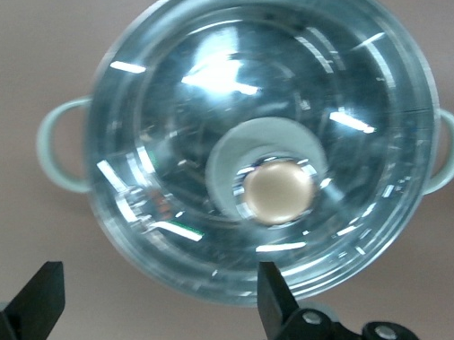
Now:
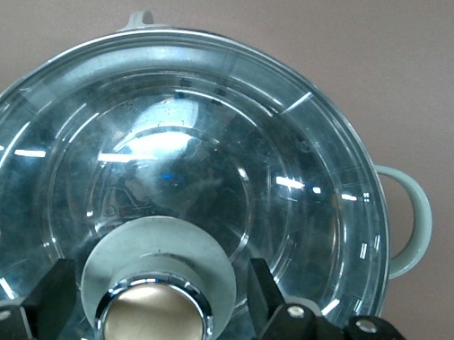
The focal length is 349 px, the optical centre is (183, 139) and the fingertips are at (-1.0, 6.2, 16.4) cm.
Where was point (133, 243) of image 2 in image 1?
[255, 136]
